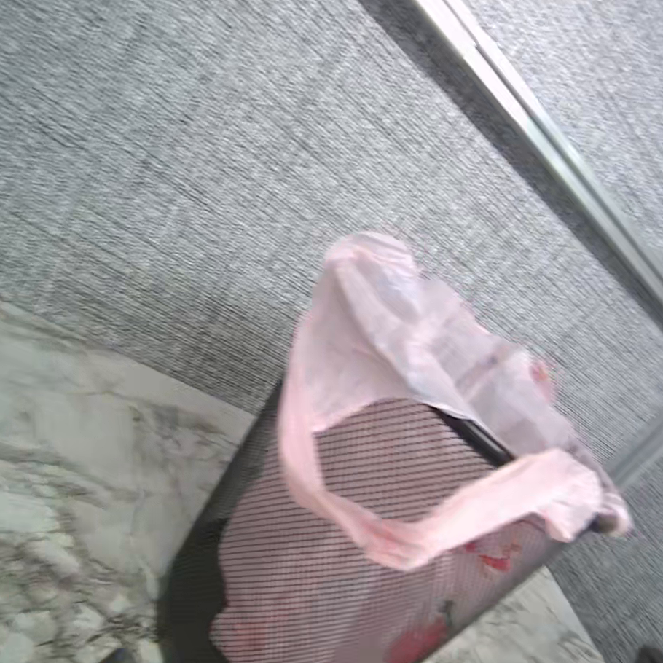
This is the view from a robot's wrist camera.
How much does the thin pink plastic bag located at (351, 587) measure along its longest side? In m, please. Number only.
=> 0.268
